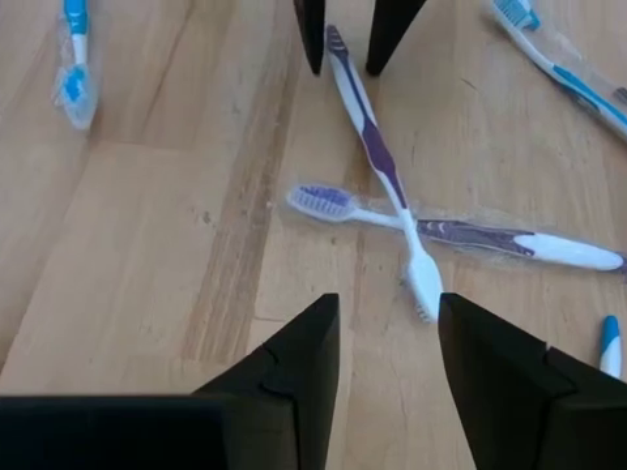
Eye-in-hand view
in my own camera frame should I move up or down so I'm pointing straight at the blue toothbrush at (x=77, y=90)
Tell me briefly. -> Needs to go up.
Do I correct left or right to get aligned with the blue toothbrush at (x=77, y=90)? Tell me briefly. -> Left, no doubt.
Tool tip moves 200 mm along its heading. Still short of the blue toothbrush at (x=77, y=90) afterwards? Yes or no? -> no
